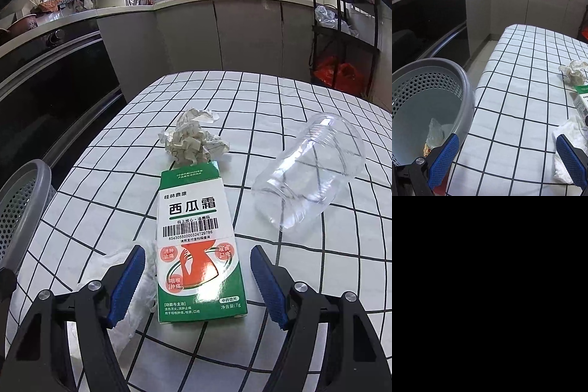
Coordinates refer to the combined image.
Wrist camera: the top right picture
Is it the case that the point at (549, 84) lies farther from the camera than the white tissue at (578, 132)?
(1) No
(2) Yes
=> 2
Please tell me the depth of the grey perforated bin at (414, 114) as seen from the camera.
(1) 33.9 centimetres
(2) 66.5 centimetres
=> 1
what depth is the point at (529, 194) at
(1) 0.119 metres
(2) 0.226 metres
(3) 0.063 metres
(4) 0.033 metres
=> 1
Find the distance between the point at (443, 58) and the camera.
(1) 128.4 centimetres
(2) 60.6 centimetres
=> 2
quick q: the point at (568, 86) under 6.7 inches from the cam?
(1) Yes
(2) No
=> 2
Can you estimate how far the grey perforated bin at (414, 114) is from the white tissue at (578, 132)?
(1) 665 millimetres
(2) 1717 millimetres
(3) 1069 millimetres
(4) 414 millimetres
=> 4
